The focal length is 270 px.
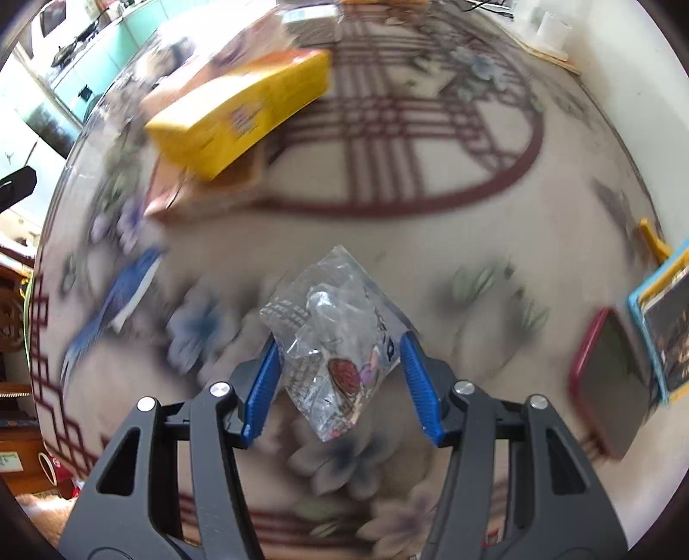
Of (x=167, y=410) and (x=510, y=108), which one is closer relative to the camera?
(x=167, y=410)

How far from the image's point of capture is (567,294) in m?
0.143

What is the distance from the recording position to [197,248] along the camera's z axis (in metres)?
0.159

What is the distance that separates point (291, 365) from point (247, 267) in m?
0.075

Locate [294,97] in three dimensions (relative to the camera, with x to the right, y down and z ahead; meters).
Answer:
(-0.033, -0.118, 0.151)

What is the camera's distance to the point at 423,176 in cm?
16.7

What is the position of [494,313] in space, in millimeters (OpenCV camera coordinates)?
(93, 26, 143)

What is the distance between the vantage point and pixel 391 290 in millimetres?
148

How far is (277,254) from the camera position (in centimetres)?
15.6

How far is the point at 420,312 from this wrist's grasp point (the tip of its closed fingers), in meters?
0.048

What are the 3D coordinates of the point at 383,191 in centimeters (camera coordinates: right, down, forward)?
(2.6, -5.1, 16.5)

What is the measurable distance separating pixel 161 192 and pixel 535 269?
0.264m

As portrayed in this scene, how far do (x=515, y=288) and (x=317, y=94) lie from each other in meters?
0.198

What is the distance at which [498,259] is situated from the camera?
151 mm

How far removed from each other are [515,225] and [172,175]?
0.244m

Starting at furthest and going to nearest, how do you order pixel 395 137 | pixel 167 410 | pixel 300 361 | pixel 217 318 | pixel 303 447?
pixel 395 137
pixel 217 318
pixel 303 447
pixel 300 361
pixel 167 410

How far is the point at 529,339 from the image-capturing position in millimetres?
137

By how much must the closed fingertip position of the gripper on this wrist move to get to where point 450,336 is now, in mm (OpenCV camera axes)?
(61, 1, 11)

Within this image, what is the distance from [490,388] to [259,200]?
19.0 centimetres

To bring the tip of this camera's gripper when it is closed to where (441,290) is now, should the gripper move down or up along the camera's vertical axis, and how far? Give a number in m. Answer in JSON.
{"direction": "up", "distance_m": 0.025}

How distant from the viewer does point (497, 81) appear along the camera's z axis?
0.203m

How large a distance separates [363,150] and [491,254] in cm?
11.2

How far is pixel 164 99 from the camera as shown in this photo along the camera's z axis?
133 mm

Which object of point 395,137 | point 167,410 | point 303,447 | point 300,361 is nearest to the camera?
point 167,410

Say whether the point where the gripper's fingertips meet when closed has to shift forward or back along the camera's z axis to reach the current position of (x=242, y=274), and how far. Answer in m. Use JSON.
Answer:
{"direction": "forward", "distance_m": 0.024}

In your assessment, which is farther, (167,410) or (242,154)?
(242,154)

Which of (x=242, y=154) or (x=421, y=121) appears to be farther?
(x=421, y=121)
